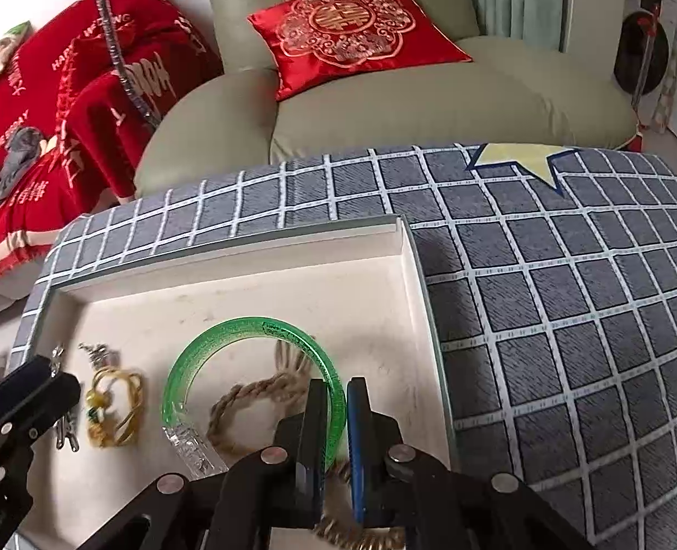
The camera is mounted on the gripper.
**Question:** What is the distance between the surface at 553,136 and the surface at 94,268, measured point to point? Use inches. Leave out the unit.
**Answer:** 26.0

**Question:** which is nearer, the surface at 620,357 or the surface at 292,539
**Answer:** surface at 292,539

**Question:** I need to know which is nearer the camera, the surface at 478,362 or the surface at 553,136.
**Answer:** surface at 478,362

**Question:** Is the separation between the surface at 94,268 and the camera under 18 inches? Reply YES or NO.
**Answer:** YES

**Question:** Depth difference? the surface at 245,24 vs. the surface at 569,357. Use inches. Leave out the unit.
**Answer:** 21.9

